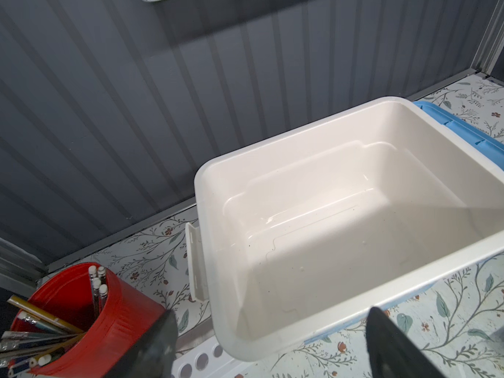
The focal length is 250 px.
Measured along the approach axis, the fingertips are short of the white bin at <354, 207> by 13 inches.
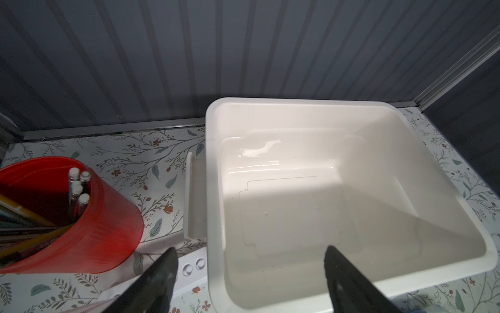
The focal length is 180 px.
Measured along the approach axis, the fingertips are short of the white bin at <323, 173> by 12 inches.
